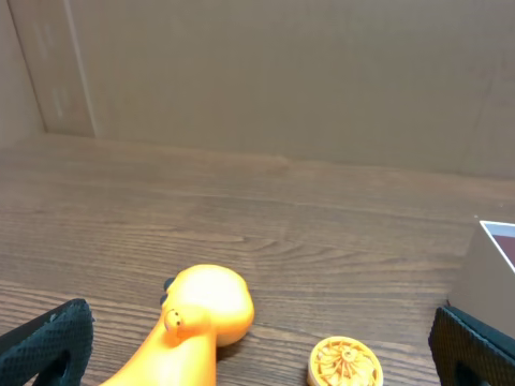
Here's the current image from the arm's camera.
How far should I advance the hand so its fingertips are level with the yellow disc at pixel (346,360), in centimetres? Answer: ~10 centimetres.
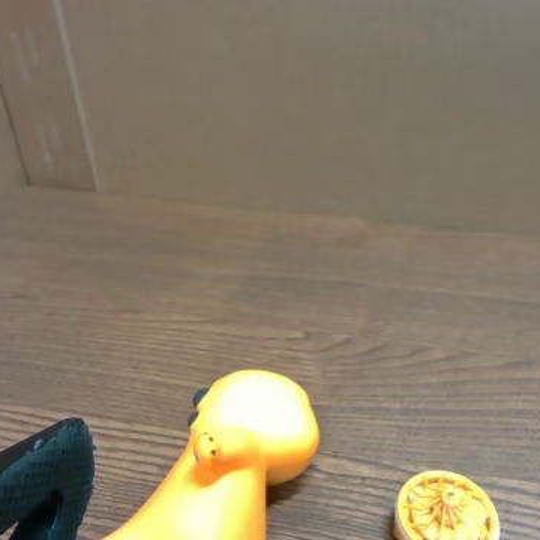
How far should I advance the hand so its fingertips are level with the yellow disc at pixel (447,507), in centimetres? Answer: ~10 centimetres.
